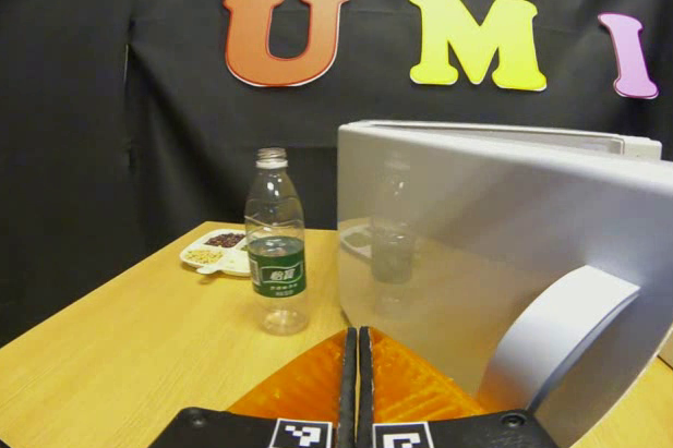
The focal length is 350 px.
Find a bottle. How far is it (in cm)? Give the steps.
Pixel: (276, 245)
Edge pixels: (244, 242), (304, 240)
Size in the image = sqrt((304 - 244)**2 + (242 - 240)**2) = 60 px
Physical size ~ 5.9 cm
Distance = focal length * physical size / size in the image = 350 * 5.9 / 60 = 34.4 cm
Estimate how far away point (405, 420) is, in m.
0.076
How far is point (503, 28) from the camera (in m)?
0.725
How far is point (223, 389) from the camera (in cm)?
22.9
